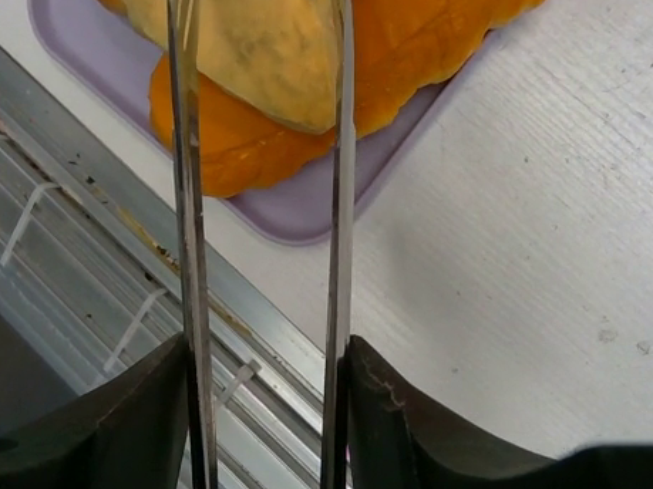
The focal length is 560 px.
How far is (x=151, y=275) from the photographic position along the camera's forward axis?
0.324 m

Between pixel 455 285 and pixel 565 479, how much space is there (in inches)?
9.20

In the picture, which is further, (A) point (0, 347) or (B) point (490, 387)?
(A) point (0, 347)

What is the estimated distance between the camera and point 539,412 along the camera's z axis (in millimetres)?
262

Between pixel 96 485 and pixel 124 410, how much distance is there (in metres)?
0.017

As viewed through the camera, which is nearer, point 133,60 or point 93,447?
point 93,447

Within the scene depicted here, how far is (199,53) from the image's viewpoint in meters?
0.198

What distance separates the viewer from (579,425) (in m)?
0.257

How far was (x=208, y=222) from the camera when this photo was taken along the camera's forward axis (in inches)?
11.77

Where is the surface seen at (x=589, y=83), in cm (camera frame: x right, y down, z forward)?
(11.0, -6.7, 24.4)

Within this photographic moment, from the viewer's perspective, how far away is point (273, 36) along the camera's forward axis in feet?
0.622

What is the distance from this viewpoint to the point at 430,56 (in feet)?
0.723

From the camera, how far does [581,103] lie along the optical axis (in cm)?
24.6

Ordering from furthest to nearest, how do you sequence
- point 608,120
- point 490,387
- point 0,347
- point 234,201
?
point 0,347, point 234,201, point 490,387, point 608,120

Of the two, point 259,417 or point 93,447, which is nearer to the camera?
point 93,447

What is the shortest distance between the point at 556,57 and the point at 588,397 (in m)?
0.150

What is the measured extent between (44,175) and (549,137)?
0.286m

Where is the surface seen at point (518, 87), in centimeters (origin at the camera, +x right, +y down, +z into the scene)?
(8.3, -6.8, 25.2)

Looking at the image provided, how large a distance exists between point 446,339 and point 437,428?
0.628 ft

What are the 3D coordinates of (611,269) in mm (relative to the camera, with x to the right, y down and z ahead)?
(123, 11, 248)

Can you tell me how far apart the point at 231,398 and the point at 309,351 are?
0.057 meters

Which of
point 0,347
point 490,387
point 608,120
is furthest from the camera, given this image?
point 0,347

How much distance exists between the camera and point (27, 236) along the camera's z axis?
0.342 metres
